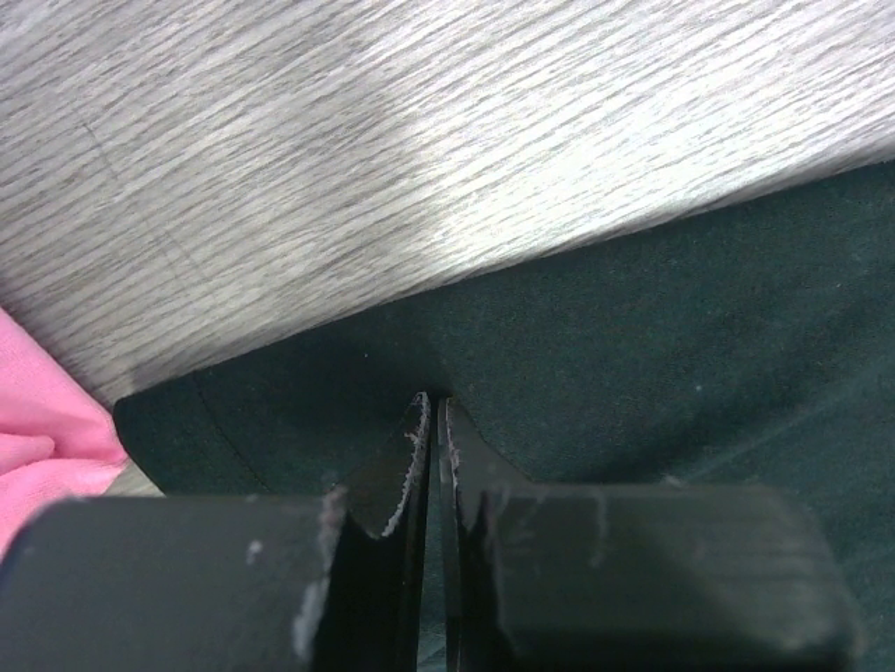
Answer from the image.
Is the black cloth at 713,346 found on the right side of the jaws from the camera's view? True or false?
true
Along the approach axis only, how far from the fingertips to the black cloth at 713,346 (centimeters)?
approximately 0.7 cm
